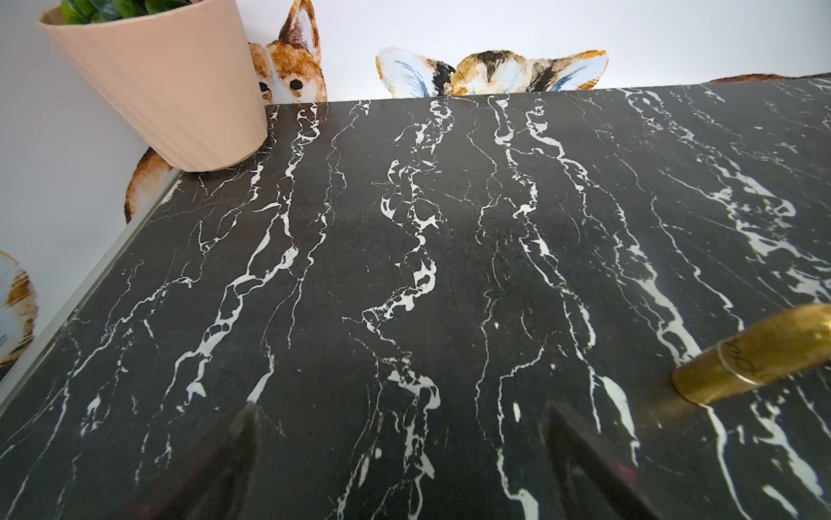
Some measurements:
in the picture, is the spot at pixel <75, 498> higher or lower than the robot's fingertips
The spot at pixel <75, 498> is lower in the picture.
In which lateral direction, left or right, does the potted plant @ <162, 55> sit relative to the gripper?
Left, no doubt.
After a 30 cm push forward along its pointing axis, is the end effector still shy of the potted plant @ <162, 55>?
No.
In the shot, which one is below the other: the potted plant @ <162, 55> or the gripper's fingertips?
The gripper's fingertips appear below the potted plant @ <162, 55> in the shot.
